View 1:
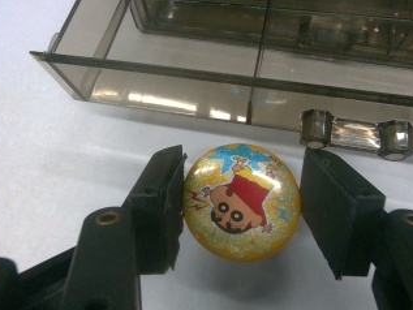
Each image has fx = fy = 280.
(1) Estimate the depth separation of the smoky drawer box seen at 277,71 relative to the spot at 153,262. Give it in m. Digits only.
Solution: 0.088
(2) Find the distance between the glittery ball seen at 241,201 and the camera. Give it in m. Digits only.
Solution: 0.085
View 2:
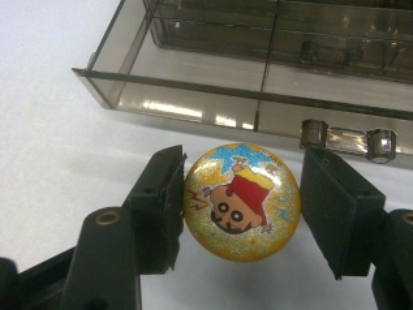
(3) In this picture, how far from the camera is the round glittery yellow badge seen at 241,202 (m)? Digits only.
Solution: 0.085
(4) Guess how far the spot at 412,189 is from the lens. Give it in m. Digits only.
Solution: 0.142
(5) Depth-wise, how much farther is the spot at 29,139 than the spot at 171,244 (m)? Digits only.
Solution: 0.099
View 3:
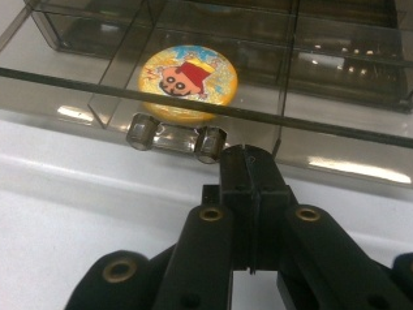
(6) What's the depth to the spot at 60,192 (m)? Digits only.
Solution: 0.142
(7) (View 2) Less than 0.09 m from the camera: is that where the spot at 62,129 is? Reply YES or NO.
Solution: NO
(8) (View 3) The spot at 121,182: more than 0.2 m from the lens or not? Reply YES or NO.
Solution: NO
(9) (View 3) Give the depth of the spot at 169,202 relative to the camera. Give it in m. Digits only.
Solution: 0.137
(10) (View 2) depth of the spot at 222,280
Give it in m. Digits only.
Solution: 0.131
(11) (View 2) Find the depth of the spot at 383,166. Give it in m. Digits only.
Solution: 0.150
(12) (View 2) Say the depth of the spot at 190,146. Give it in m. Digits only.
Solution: 0.166
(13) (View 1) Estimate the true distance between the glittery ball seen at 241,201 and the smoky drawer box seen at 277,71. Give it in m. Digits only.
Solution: 0.106
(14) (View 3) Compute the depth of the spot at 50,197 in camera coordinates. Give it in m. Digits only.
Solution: 0.140
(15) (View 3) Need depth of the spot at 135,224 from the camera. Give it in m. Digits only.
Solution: 0.132
